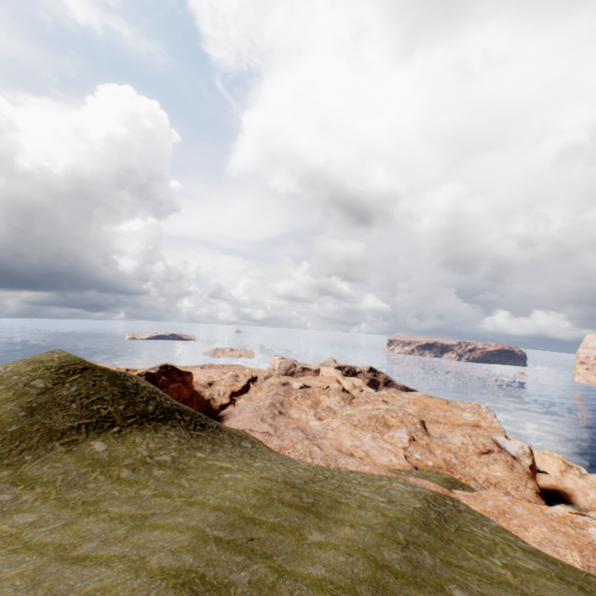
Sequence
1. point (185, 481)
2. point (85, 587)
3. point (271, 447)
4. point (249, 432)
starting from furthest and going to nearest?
point (249, 432) > point (271, 447) > point (185, 481) > point (85, 587)

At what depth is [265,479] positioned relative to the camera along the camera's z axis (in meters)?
19.9

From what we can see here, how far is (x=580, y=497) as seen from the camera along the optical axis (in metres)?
36.9

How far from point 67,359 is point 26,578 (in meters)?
22.3

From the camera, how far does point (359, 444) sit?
118 ft

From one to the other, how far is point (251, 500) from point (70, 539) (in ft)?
26.1

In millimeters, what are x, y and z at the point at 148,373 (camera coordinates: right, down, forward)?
(-19765, 10036, 39406)

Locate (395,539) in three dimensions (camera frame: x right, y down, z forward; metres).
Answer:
(4.68, 11.63, 14.34)

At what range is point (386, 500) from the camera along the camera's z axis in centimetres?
2011

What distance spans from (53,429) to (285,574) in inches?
706

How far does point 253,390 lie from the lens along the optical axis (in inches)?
2613

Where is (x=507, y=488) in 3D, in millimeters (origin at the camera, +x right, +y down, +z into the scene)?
(22990, 20849, 32625)

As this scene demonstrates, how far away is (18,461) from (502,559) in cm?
2659

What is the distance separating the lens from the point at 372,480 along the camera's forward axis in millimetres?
25156

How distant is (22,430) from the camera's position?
18297 millimetres

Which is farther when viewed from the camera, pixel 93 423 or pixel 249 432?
pixel 249 432

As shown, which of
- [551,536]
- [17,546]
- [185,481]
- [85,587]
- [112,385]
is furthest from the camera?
[112,385]

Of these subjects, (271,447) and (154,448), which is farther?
(271,447)

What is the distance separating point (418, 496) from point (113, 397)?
82.8 ft

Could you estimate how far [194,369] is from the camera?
7831 centimetres

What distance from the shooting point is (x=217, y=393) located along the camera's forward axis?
193 ft

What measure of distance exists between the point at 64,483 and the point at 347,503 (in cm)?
1572

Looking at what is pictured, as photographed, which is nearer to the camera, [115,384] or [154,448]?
[154,448]
